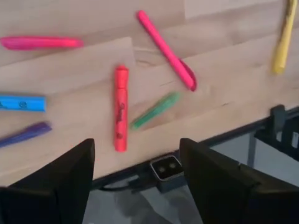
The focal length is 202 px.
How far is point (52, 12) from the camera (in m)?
0.23
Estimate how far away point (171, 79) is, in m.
0.29
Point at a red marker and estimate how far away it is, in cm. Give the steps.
Pixel: (121, 107)
Edge pixels: (121, 151), (121, 65)
Size in pixels = 151 − 65 = 86 px
True size ≈ 12.2 cm
Distance from the camera = focal length × true size / size in pixels = 202 × 12.2 / 86 = 28.7 cm
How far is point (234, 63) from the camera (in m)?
0.31
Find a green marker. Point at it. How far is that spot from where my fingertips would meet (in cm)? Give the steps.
Where the fingertips would meet: at (139, 149), depth ≈ 11.0 cm
Green marker: at (154, 110), depth ≈ 30.3 cm
Ahead = object depth − fingertip depth = 30.3 − 11.0 = 19.3 cm
Right of the fingertips ≈ 4.1 cm
Down from the fingertips ≈ -2.4 cm
Total distance = √(ahead² + right² + down²) = √(19.3² + 4.1² + (-2.4)²) = 19.9 cm
